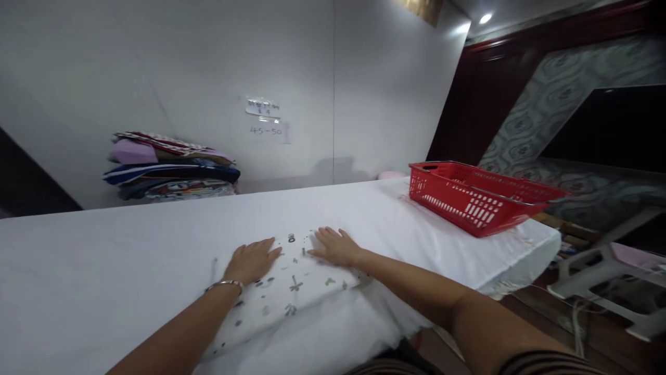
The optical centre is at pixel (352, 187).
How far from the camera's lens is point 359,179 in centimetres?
187.3

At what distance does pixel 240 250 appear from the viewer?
0.423 metres

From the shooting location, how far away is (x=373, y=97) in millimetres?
1428

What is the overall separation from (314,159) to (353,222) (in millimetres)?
1030

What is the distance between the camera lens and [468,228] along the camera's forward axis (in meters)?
0.608

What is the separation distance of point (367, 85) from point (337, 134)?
57.2 centimetres

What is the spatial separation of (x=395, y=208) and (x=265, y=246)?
0.541 metres

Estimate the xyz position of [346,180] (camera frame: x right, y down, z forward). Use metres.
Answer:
(-0.071, -0.111, 1.835)

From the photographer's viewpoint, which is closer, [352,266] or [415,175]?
[352,266]

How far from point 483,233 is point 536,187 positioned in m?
0.333

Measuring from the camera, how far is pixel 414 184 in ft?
2.687

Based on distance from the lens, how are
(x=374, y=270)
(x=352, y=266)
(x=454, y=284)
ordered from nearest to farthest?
(x=454, y=284) → (x=374, y=270) → (x=352, y=266)

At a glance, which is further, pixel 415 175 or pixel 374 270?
pixel 415 175

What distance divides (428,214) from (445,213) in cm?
6.7

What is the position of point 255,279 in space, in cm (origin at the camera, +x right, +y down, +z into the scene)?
(-21.9, 27.1, 36.1)

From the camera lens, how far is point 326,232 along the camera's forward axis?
47.5cm

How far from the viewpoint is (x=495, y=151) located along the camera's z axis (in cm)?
200.6

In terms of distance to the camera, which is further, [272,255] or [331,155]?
[331,155]

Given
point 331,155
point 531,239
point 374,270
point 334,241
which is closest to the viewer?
point 374,270

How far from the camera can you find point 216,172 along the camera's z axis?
882 millimetres

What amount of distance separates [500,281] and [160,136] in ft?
6.546

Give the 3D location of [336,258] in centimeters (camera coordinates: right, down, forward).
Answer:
(-4.0, 22.2, 38.1)

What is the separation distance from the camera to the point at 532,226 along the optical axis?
70.7 cm
